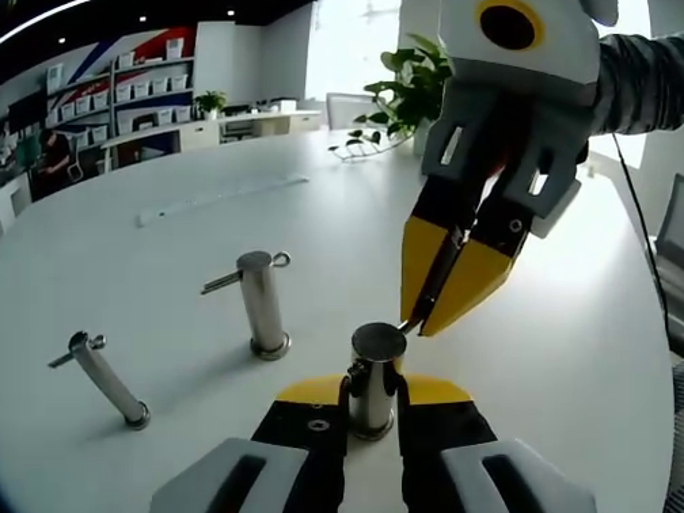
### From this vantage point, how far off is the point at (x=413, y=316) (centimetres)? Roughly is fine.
12cm

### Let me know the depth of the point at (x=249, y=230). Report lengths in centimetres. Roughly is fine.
32cm

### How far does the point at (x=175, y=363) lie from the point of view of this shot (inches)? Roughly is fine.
6in

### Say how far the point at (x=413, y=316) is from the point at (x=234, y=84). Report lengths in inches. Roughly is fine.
223in

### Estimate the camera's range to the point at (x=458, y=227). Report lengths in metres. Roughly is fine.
0.12m

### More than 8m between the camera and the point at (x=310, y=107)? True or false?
false

